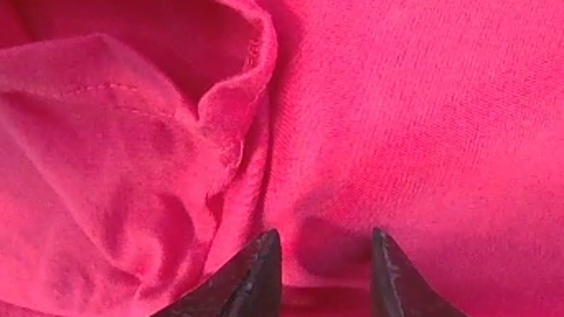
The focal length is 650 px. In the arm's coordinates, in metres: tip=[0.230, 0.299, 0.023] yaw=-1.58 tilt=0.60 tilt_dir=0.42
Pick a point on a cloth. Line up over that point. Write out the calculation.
Cloth: pixel (528, 25)
Going straight down, the gripper lands at: (329, 241)
Error right in the picture: about 0.042 m
Error up in the picture: about 0.051 m
Picture right, in the arm's axes = (cos(yaw), sin(yaw)) = (cos(-1.58), sin(-1.58)) = (-0.009, -1.000)
Picture up, in the arm's axes = (-sin(yaw), cos(yaw)) = (1.000, -0.009)
Move = error right * picture right + error up * picture up = 0.042 * (-0.009, -1.000) + 0.051 * (1.000, -0.009) = (0.051, -0.042) m
Goal = tip + move = (0.230, 0.299) + (0.051, -0.042) = (0.281, 0.257) m
Length of the move = sqrt(0.051^2 + (-0.042)^2) = 0.066 m
Lined up before moving (within 0.02 m)? 0.066 >= 0.02, so no
